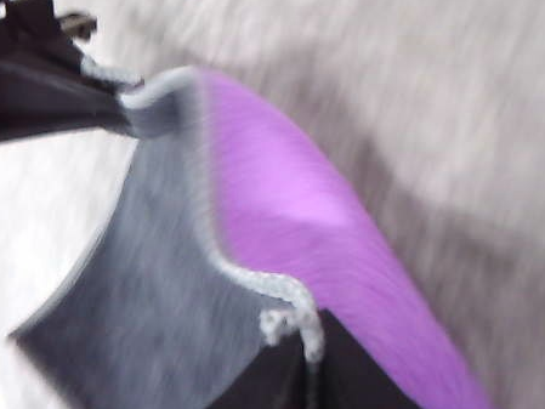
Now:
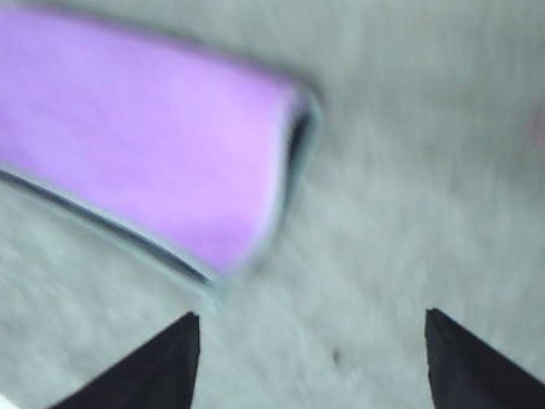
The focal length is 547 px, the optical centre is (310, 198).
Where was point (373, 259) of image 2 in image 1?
out of view
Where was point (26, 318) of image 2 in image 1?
out of view
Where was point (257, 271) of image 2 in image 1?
out of view
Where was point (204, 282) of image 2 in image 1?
out of view
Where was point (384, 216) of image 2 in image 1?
out of view
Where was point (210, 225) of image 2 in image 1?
out of view
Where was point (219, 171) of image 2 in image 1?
out of view
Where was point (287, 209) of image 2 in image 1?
out of view
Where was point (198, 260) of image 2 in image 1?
out of view
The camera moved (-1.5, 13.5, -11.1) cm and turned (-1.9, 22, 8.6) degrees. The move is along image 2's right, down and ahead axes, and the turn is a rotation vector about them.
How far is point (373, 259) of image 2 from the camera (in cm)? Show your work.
Same point in image 1: out of view, so can't triangulate
Depth by eye ≈ 24.0 cm
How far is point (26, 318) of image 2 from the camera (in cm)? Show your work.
Same point in image 1: out of view, so can't triangulate
Depth by eye ≈ 35.0 cm
